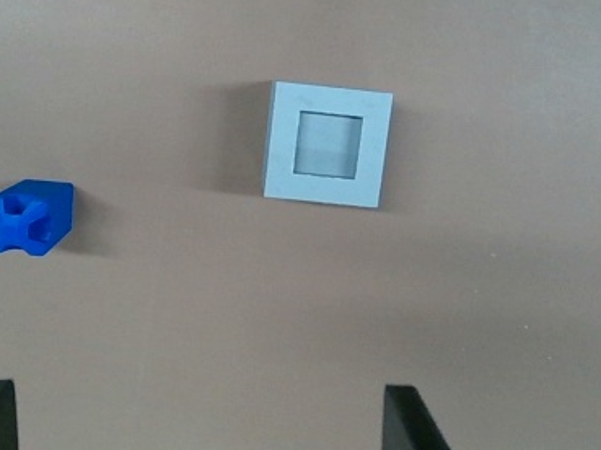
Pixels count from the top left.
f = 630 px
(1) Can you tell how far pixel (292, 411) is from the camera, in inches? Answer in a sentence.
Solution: Pixel (292, 411) sits 24.7 in from the camera.
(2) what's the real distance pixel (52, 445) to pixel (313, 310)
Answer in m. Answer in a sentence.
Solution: A string stretched from pixel (52, 445) to pixel (313, 310) would measure 0.285 m.
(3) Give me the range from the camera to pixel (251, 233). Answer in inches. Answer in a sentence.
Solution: Pixel (251, 233) has a depth from the camera of 22.8 in.
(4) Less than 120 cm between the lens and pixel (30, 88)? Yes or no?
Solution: Yes.
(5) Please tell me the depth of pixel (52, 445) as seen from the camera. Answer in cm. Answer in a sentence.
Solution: Seen from the camera, pixel (52, 445) lies at a depth of 60.9 cm.
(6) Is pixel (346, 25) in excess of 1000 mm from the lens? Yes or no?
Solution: No.
